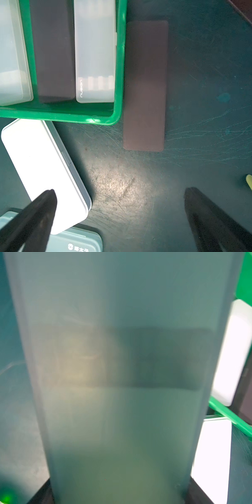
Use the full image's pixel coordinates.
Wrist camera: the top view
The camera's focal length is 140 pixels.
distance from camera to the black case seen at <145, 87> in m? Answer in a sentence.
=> In this image, the depth of the black case seen at <145, 87> is roughly 0.23 meters.
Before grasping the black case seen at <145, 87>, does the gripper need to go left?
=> No.
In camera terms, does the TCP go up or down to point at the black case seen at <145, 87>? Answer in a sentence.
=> Seen from the hand camera, aiming at the black case seen at <145, 87> calls for a shift up.
